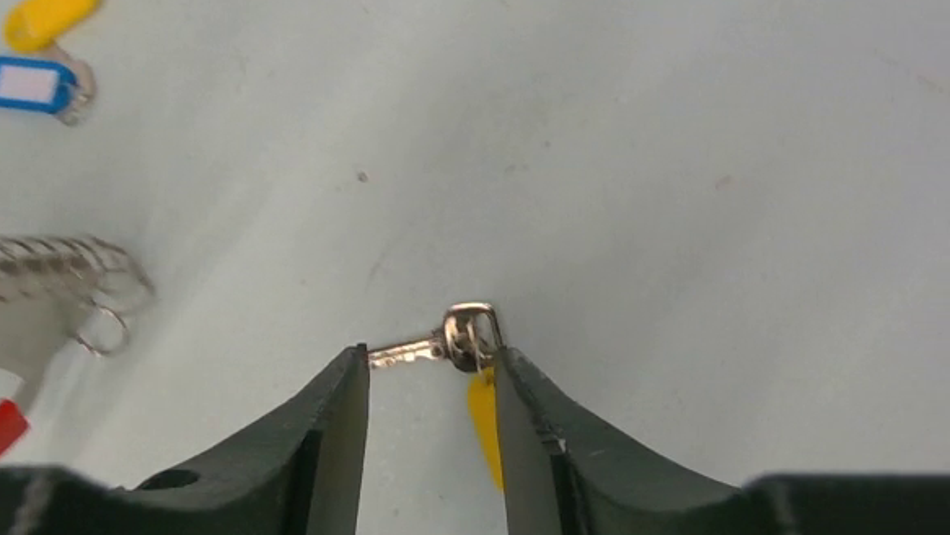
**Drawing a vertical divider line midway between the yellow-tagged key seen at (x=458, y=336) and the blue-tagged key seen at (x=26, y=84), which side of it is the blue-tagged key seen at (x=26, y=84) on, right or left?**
Left

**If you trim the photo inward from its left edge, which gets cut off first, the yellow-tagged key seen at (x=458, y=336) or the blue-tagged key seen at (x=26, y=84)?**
The blue-tagged key

